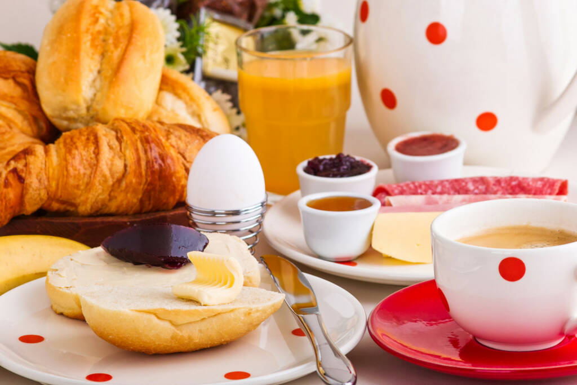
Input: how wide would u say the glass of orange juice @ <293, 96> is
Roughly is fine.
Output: 7 cm
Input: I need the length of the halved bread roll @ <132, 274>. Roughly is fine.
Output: 9 cm
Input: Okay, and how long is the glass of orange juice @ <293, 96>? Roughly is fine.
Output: 11 cm
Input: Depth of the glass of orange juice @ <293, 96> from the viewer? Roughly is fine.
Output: 74 cm
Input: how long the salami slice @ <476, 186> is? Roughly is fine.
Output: 11 cm
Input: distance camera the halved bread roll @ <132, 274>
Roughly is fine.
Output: 52 cm
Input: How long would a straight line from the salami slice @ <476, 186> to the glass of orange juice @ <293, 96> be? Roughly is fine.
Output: 14 cm
